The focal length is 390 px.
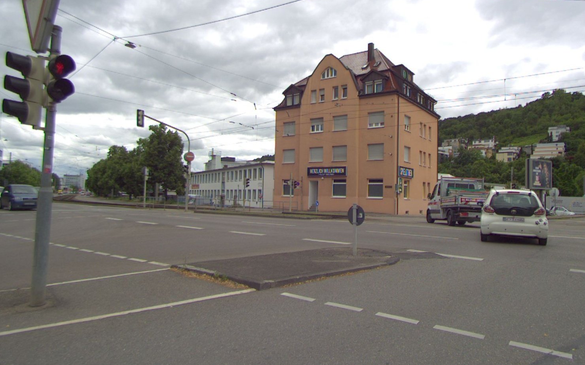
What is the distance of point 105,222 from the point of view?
15323mm

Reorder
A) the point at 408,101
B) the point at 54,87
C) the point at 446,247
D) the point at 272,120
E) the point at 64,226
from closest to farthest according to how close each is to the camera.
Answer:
the point at 54,87 < the point at 446,247 < the point at 64,226 < the point at 408,101 < the point at 272,120

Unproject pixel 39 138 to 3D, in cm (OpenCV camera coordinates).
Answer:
(-314, -53, 491)

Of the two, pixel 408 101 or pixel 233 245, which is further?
pixel 408 101

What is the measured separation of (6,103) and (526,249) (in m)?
10.1

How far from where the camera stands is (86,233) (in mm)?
11688

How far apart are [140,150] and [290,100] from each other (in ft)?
111

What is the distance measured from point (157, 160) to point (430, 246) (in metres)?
62.7

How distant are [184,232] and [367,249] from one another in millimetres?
6084

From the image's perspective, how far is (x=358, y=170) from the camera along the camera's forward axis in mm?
40330

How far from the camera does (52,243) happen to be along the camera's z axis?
9.84 m

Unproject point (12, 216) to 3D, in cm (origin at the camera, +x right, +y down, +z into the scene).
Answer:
(-1275, 149, 1808)

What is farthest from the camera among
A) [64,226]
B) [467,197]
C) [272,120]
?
[272,120]

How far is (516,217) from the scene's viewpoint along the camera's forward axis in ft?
32.6

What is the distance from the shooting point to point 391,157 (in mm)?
38269

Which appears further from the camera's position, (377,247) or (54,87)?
(377,247)

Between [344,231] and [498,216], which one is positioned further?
[344,231]

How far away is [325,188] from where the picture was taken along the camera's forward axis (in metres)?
42.3

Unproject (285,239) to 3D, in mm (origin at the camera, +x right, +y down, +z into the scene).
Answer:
(-178, 1449, 10227)

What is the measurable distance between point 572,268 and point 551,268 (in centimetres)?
36

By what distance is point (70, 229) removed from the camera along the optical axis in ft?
42.2

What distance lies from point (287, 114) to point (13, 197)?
29.3 m

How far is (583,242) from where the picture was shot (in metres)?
10.2
